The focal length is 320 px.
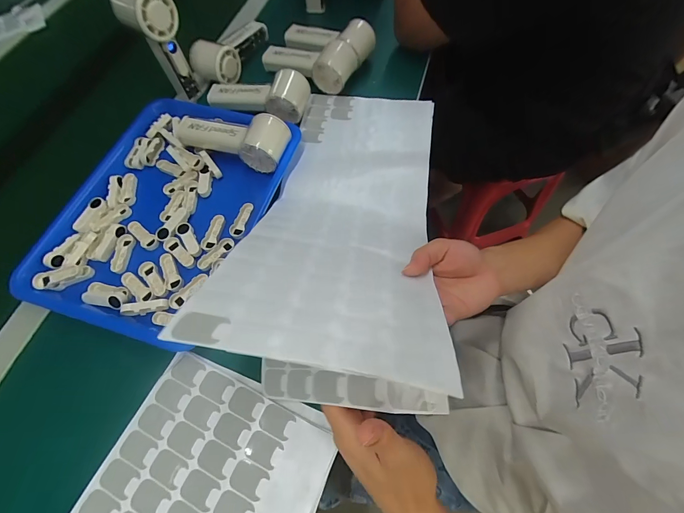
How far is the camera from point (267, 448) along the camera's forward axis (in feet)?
0.993

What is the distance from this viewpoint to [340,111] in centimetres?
49.7

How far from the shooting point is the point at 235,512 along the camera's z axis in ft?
0.925

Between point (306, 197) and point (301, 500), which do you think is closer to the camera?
point (301, 500)

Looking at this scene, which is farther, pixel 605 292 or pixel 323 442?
pixel 323 442

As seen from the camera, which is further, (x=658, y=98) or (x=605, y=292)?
(x=658, y=98)

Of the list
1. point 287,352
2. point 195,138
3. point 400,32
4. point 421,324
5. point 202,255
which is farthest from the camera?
point 400,32

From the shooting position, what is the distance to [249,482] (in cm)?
29.2

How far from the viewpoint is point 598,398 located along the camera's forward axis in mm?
247

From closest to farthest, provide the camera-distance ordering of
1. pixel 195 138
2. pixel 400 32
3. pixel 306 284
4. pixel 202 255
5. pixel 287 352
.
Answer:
pixel 287 352 → pixel 306 284 → pixel 202 255 → pixel 195 138 → pixel 400 32

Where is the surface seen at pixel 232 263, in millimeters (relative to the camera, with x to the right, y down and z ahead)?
(-98, 6, 282)

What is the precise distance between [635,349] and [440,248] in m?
0.164

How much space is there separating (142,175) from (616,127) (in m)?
0.832

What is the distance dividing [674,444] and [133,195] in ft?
1.898

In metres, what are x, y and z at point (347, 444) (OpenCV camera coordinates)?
(0.004, 0.149, 0.251)

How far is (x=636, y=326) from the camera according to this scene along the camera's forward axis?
234 mm

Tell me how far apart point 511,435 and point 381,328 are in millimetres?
276

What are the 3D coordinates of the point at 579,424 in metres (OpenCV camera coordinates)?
(0.194, 0.137, 0.259)

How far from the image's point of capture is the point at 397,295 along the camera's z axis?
10.92 inches

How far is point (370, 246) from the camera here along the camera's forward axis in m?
0.348

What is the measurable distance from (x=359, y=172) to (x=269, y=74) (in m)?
0.269

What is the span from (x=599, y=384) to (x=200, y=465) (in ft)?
1.156

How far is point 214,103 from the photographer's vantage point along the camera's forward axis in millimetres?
486
